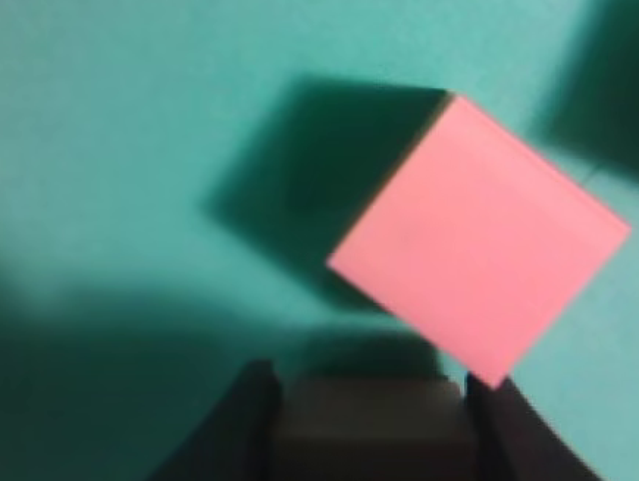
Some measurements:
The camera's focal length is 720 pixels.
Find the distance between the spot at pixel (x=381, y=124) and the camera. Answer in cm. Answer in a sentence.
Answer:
Looking through the camera, the spot at pixel (x=381, y=124) is about 12.8 cm away.
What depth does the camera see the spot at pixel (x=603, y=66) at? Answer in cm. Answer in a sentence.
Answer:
The camera is separated from the spot at pixel (x=603, y=66) by 12.1 cm.
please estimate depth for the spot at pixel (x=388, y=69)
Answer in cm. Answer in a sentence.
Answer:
The camera sees the spot at pixel (x=388, y=69) at a depth of 12.6 cm.
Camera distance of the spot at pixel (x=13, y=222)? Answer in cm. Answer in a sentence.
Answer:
Measured from the camera, the spot at pixel (x=13, y=222) is 14.4 cm away.
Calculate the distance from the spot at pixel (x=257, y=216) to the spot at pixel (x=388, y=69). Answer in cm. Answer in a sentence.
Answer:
The estimated distance from the spot at pixel (x=388, y=69) to the spot at pixel (x=257, y=216) is 3.6 cm.
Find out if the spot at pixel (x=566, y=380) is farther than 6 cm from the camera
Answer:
Yep.
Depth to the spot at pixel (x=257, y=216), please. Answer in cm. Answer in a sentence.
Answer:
The estimated depth of the spot at pixel (x=257, y=216) from the camera is 13.4 cm.
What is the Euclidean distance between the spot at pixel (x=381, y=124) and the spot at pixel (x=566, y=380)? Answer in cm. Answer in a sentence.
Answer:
The segment joining the spot at pixel (x=381, y=124) and the spot at pixel (x=566, y=380) has a length of 5.9 cm.
